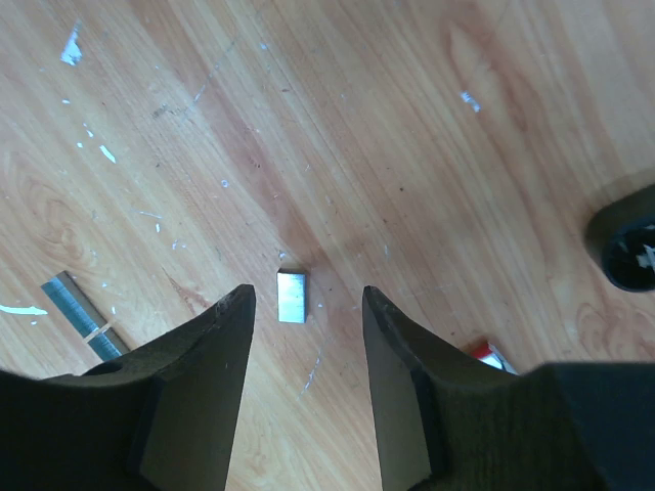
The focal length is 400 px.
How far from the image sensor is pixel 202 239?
0.596 ft

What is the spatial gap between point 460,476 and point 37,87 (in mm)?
207

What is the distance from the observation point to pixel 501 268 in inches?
6.58

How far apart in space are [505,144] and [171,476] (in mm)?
148

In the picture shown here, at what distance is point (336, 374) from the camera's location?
196 mm

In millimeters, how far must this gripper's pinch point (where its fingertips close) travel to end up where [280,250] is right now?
36

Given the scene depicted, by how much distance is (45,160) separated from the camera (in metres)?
0.18

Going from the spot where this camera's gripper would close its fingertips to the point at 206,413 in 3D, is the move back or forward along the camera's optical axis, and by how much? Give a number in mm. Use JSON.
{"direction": "back", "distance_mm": 60}

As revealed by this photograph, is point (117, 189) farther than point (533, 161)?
Yes

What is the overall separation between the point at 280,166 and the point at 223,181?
2.6 centimetres

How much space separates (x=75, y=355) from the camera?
215 mm

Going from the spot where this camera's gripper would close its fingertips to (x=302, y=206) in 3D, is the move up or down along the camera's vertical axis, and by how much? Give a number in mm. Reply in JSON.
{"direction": "up", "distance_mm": 35}

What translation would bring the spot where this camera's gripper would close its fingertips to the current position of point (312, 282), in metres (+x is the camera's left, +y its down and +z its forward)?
(-0.001, -0.001, 0.032)

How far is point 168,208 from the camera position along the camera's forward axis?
17.9 centimetres

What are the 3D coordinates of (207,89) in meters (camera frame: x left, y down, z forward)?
(0.047, -0.062, 0.159)

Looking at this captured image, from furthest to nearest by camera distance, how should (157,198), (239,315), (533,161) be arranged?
(157,198)
(533,161)
(239,315)

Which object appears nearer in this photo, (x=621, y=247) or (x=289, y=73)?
(x=621, y=247)

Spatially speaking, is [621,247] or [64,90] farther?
[64,90]

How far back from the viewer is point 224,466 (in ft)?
0.35

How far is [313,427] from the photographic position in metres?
0.21

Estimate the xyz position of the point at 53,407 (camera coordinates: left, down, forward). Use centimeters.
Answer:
(3.0, 1.8, 4.4)

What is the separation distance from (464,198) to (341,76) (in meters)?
0.07

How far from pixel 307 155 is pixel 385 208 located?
3.8 cm

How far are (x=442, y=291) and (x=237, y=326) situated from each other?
0.10 meters

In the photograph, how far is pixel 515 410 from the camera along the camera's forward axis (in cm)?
4.0

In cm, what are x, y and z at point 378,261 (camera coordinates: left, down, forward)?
(-2.3, 0.8, 17.4)

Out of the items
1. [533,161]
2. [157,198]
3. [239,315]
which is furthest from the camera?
[157,198]
